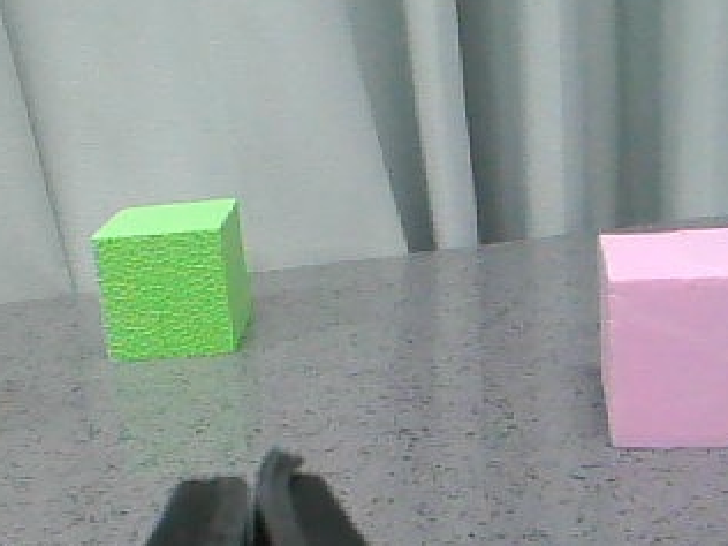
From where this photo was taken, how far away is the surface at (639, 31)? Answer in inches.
27.0 inches
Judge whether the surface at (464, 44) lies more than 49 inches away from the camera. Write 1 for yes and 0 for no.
0
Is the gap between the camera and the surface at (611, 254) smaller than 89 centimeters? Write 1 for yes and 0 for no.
1
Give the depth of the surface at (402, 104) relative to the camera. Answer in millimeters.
662 millimeters
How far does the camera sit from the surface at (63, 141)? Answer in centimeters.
63.2 centimeters
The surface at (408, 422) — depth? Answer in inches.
16.8 inches
